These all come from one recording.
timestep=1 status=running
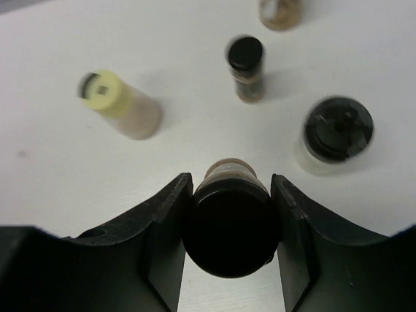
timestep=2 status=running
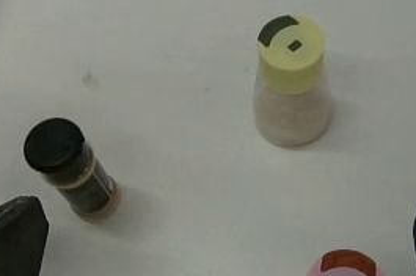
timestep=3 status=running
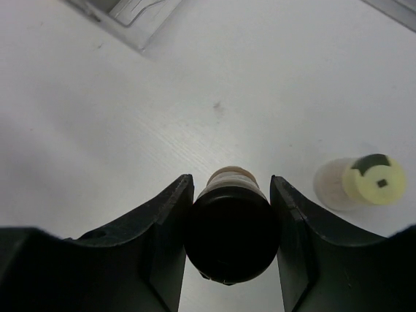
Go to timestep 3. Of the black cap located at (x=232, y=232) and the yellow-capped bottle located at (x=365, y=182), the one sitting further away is the yellow-capped bottle.
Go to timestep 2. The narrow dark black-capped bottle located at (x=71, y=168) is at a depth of 16.1 inches.
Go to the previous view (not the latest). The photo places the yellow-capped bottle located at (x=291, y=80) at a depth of 16.7 inches.
